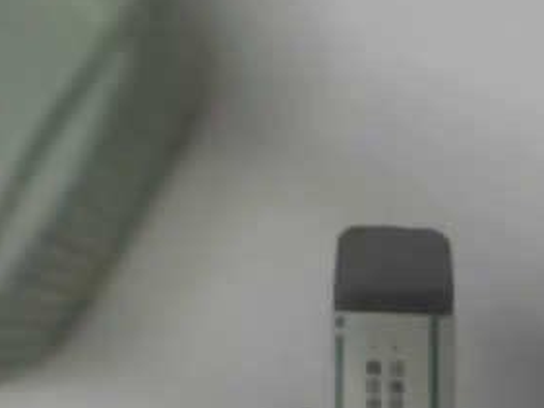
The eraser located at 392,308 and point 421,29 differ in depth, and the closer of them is the eraser located at 392,308.
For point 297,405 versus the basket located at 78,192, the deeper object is point 297,405.
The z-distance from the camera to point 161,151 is 11 inches.
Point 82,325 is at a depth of 11 inches.
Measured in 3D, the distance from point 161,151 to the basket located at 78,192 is 2 inches.
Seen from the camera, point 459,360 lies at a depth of 10 inches.
